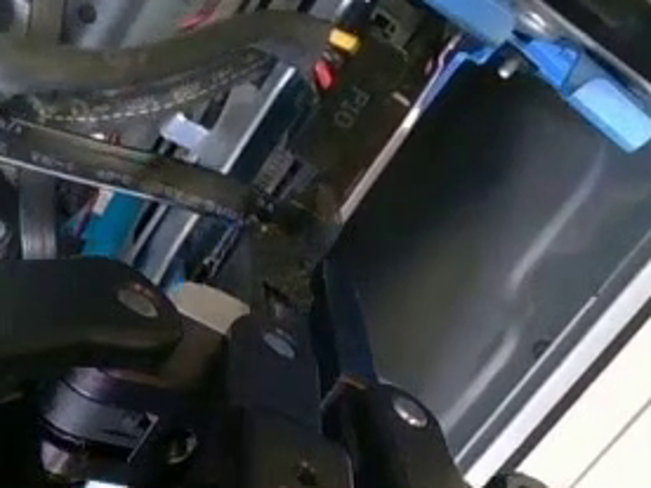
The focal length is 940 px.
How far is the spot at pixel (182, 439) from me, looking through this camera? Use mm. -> 109
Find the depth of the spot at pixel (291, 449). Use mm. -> 94
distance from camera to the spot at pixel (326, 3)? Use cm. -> 16.6
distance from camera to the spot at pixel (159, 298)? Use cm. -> 11.3
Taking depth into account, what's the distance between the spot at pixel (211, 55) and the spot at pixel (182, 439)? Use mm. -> 64
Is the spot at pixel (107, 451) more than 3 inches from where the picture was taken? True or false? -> True.
